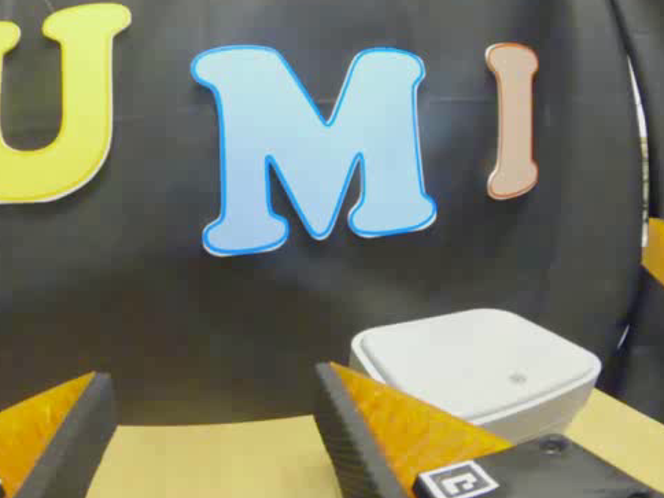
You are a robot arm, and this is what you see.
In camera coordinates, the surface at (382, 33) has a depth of 63.9 cm.
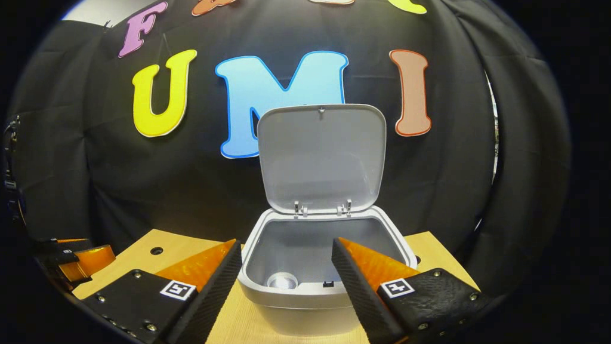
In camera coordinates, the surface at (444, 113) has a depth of 44.9 cm.
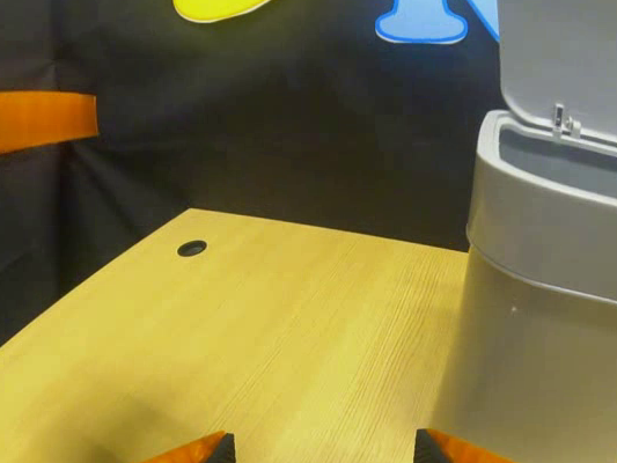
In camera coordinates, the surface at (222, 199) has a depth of 69.4 cm.
